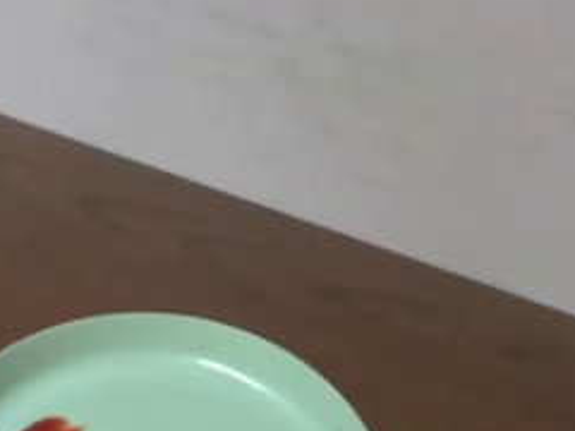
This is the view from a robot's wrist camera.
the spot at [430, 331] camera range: 533 mm
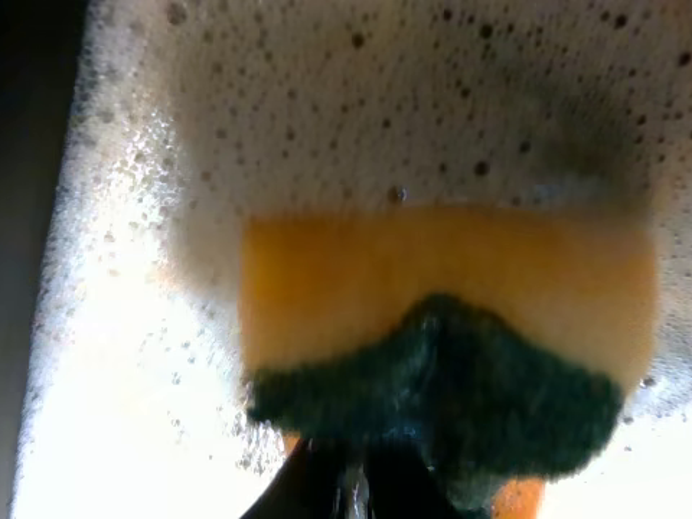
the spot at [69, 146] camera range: 65 mm
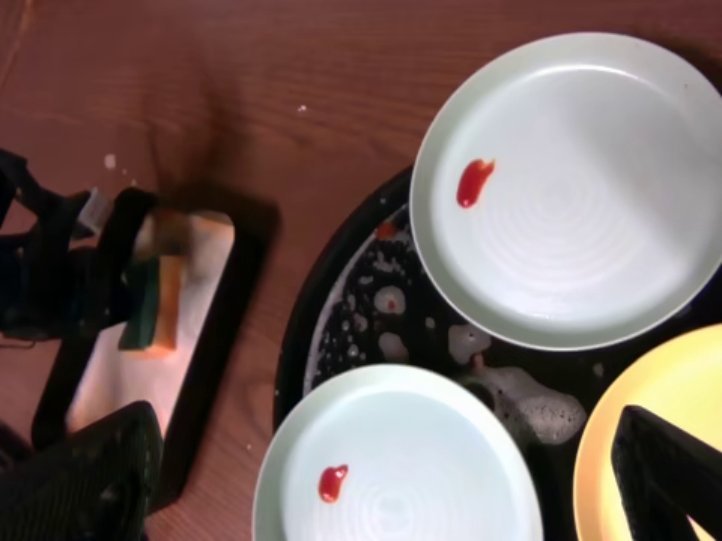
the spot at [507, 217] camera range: 314 mm
